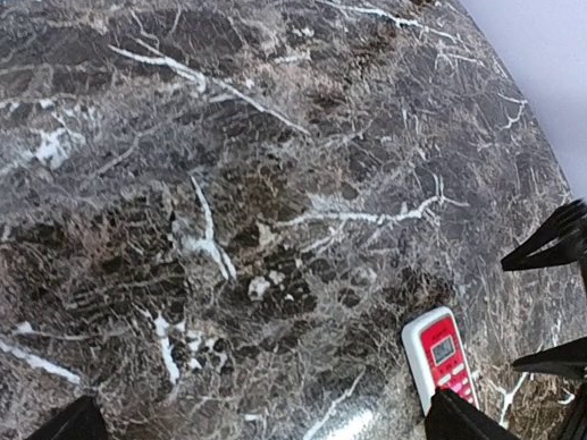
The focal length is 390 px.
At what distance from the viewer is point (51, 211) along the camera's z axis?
0.197 metres

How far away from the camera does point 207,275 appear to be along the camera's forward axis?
0.231 meters

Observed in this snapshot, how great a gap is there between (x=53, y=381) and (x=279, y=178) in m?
0.200

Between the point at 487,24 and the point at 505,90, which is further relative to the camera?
the point at 487,24

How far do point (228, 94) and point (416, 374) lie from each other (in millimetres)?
256

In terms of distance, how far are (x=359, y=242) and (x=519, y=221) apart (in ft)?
0.876

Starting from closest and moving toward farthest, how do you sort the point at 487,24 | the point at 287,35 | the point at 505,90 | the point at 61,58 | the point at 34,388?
1. the point at 34,388
2. the point at 61,58
3. the point at 287,35
4. the point at 505,90
5. the point at 487,24

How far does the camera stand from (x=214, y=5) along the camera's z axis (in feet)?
1.019

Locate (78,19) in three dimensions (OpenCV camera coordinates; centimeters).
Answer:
(-16.4, -15.7, 24.3)

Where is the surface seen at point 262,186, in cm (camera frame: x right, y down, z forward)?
(-2.1, -2.3, 27.1)

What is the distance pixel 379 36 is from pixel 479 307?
315 mm

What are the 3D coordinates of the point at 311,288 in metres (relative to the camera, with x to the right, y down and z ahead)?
(0.013, 0.047, 0.263)

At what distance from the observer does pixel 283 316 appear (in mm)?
246

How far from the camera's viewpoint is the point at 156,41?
0.269m

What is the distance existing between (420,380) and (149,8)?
367 millimetres

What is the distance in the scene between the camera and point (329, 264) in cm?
27.6

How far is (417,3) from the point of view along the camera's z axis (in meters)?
0.507

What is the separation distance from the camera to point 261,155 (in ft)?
0.917

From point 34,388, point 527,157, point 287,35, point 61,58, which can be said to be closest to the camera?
point 34,388

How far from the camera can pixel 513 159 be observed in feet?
1.560

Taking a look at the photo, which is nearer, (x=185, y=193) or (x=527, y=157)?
(x=185, y=193)

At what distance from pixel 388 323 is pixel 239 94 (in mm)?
210

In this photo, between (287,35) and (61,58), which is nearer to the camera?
(61,58)
